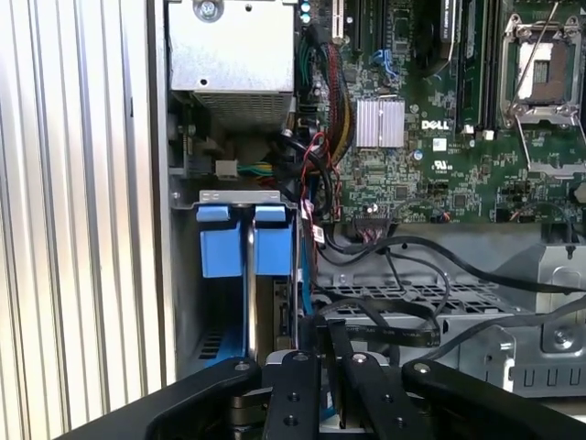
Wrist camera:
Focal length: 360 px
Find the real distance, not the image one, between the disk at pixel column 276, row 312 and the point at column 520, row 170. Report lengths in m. 0.29 metres.
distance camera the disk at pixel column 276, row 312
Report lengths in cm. 21 centimetres.
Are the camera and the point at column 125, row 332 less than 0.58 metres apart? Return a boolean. True
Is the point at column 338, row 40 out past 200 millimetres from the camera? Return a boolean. True
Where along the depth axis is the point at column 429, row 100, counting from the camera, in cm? 34 centimetres.
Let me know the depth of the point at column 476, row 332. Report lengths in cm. 25 centimetres.
